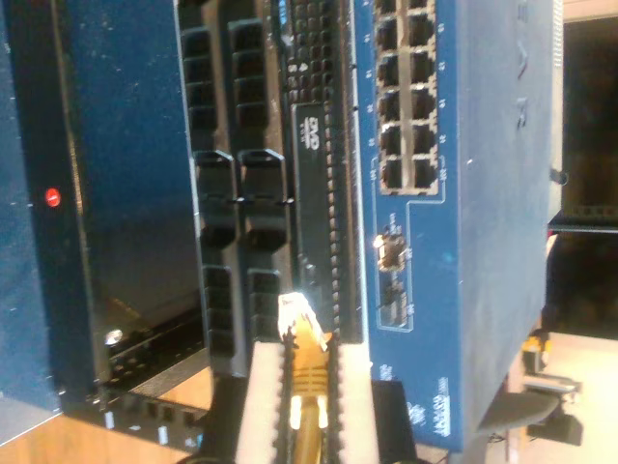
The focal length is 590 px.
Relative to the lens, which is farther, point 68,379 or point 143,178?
point 143,178

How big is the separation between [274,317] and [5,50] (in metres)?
0.232

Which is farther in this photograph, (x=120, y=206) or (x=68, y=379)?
(x=120, y=206)

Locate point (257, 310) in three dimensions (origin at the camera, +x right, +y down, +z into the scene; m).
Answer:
(-0.028, 0.039, 0.285)

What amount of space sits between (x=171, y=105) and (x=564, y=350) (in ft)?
8.410

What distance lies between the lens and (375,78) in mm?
249

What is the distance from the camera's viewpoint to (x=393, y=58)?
24.4 cm

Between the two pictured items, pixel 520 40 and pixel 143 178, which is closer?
pixel 520 40

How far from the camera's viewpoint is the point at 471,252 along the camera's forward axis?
0.260m

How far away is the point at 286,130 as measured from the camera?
0.262 m

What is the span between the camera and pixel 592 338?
2519 millimetres

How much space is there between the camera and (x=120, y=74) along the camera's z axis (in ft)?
1.410

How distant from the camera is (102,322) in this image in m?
0.371

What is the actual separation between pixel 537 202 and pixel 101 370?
30.2cm

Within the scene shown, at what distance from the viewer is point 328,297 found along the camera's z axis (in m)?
0.268

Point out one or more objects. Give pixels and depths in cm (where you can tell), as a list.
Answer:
- cable (307, 371)
- blue switch (435, 193): 24.6 cm
- clear plug (294, 313)

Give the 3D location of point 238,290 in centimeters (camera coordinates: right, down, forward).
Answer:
(-3.8, 3.0, 28.8)

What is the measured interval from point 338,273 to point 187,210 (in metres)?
0.266
